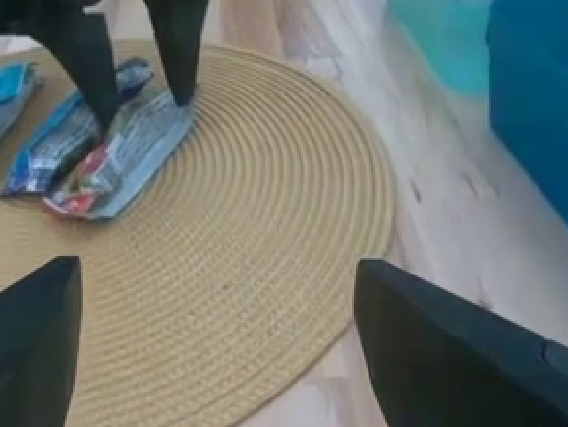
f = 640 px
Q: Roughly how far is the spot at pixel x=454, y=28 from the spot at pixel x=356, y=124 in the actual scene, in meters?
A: It comes to 0.08 meters.
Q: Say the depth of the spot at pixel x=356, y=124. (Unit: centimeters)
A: About 38 centimeters.
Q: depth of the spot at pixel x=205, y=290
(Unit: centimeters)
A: 28 centimeters or so.
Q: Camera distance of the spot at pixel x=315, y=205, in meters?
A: Somewhere near 0.32 meters.
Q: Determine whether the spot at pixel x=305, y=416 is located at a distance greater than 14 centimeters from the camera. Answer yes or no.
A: Yes
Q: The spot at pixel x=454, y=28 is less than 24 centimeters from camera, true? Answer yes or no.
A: No
